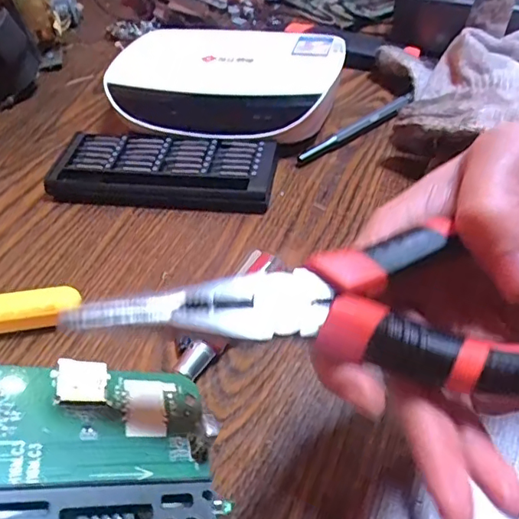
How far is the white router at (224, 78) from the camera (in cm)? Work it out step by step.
Endpoints: (103, 77), (336, 90)
Real size ~ 19.0 cm
Size in the image = sqrt((336 - 103)**2 + (90 - 77)**2) = 233 px
Focal length ~ 530 px
Distance = focal length * real size / size in the image = 530 * 19.0 / 233 = 43.2 cm
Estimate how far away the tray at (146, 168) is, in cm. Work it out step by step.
Endpoints: (50, 168), (273, 180)
Real size ~ 15.9 cm
Size in the image = sqrt((273 - 50)**2 + (180 - 168)**2) = 223 px
Distance = focal length * real size / size in the image = 530 * 15.9 / 223 = 37.8 cm
